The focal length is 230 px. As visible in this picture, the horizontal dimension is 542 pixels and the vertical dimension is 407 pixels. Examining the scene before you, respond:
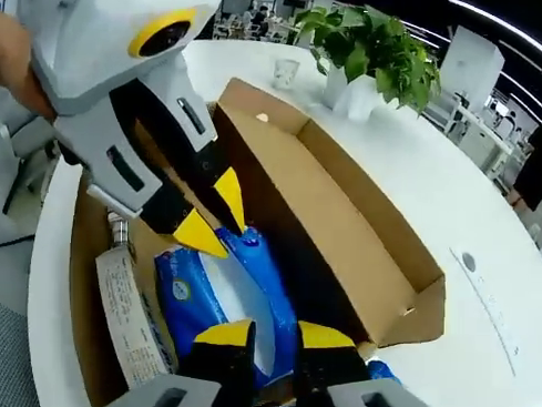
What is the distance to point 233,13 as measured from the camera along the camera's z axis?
4070mm

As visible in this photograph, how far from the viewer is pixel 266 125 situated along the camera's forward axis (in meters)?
0.307

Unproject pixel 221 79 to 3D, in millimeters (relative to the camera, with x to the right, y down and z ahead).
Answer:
(-142, -357, 594)

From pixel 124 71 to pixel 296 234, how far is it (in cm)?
13.9

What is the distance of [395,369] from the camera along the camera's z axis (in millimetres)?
165

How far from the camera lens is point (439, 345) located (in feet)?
0.602

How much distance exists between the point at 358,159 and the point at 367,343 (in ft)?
1.184

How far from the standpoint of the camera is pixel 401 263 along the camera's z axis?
9.15 inches

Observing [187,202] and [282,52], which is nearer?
[187,202]

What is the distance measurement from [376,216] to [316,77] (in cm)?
74.4

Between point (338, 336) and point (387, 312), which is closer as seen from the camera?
point (338, 336)

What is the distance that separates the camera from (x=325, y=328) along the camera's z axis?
9.3cm

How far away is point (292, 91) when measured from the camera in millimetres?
609

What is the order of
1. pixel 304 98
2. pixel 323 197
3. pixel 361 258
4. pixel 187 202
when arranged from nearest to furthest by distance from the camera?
1. pixel 187 202
2. pixel 361 258
3. pixel 323 197
4. pixel 304 98

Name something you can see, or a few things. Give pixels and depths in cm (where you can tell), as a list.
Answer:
- blue soft packet (228, 293): 14.0 cm
- white printed slip (129, 326): 10.7 cm
- small glass (287, 71)
- potted green plant (372, 43): 37.0 cm
- open cardboard shoe box (350, 215)

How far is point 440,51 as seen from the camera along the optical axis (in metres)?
3.389

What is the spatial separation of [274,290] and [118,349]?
108 millimetres

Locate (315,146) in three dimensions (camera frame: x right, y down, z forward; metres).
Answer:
(0.066, -0.085, 0.340)
